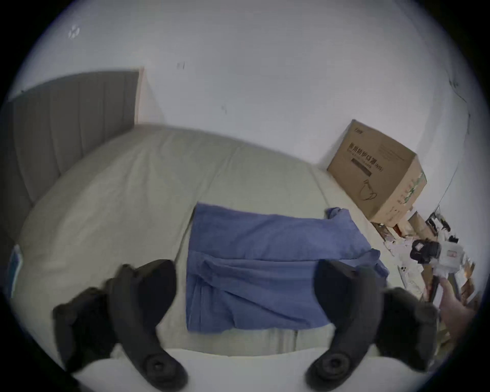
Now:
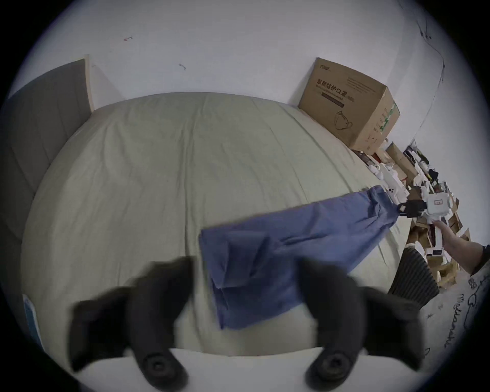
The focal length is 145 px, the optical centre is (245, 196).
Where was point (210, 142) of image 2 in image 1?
[223, 199]
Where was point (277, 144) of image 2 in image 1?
[289, 213]
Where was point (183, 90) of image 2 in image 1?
[220, 133]
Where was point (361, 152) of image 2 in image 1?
[381, 225]
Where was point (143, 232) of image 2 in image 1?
[135, 263]
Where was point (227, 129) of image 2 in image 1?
[245, 188]
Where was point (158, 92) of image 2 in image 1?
[198, 128]
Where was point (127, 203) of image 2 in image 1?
[132, 232]
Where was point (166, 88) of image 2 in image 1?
[206, 126]
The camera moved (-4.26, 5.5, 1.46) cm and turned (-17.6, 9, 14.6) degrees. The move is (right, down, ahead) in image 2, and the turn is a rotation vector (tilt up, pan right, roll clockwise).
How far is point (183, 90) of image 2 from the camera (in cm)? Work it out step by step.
Match in image 1: (220, 133)
Lens distortion: too large to triangulate
Depth ≈ 67.2 cm
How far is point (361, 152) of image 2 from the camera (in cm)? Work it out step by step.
Match in image 1: (381, 225)
Lens distortion: too large to triangulate
Depth ≈ 78.0 cm
